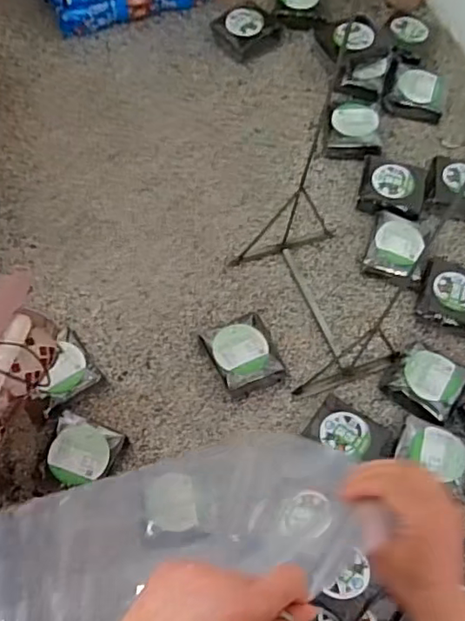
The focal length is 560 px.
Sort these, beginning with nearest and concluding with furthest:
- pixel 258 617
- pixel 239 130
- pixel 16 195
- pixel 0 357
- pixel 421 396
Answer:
pixel 258 617 < pixel 0 357 < pixel 421 396 < pixel 16 195 < pixel 239 130

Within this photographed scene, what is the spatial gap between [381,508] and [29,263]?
1.539m

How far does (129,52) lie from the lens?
221.2 centimetres

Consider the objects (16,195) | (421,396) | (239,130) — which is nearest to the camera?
(421,396)

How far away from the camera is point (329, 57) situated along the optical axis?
215.8 cm

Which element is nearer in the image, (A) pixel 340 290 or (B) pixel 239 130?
(A) pixel 340 290

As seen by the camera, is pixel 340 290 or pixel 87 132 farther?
pixel 87 132

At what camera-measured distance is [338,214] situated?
1.898 meters

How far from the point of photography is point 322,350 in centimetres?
163.5

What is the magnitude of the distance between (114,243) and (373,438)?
3.115ft

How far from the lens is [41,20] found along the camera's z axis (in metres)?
2.230

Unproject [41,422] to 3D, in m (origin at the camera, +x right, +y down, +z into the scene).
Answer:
(-0.502, 0.303, 1.448)

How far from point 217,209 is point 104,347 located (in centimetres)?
58.3

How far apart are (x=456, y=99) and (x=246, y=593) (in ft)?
7.251

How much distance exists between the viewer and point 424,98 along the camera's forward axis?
82.41 inches

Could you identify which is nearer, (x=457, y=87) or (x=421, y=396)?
(x=421, y=396)

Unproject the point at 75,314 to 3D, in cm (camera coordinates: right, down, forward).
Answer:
(-44.7, 2.9, 163.8)

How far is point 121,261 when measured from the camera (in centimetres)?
173.8

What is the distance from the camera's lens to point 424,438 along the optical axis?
1.427 metres

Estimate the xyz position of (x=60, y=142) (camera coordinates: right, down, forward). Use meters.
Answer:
(-0.552, -0.503, 1.974)

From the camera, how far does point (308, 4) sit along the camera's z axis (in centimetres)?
225.2

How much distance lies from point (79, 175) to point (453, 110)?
4.180 ft

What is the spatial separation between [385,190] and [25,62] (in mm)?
1297
